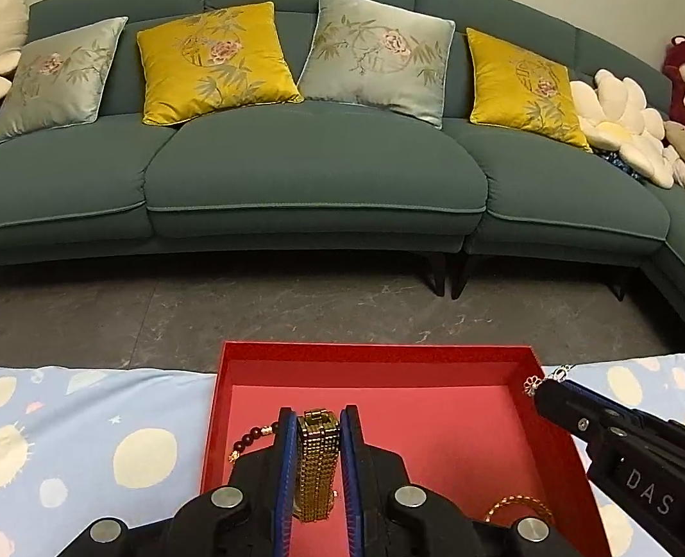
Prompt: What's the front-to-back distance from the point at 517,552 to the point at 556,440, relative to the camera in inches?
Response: 7.4 inches

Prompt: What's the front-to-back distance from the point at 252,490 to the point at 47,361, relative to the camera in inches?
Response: 25.7 inches

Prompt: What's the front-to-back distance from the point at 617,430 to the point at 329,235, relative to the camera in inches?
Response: 27.8 inches

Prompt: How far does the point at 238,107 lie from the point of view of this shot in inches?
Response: 37.3 inches

